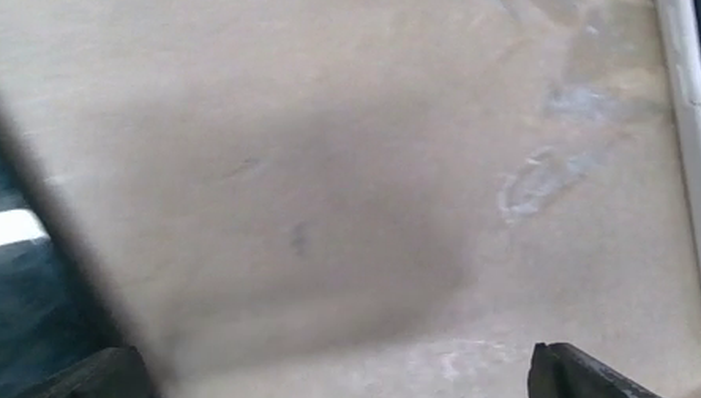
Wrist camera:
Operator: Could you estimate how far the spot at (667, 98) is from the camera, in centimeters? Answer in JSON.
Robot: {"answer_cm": 17.3}
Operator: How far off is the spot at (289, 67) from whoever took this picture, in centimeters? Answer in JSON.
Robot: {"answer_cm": 15.9}
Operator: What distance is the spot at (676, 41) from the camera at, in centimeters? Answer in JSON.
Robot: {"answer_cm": 16.4}
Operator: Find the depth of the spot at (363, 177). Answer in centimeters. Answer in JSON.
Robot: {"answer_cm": 16.6}
